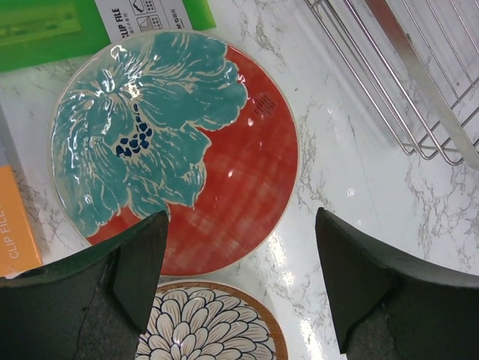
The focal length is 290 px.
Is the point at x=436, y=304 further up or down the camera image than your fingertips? down
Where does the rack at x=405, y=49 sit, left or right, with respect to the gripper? right
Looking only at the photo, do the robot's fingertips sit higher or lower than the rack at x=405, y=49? lower
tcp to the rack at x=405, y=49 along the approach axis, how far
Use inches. about 5 inches
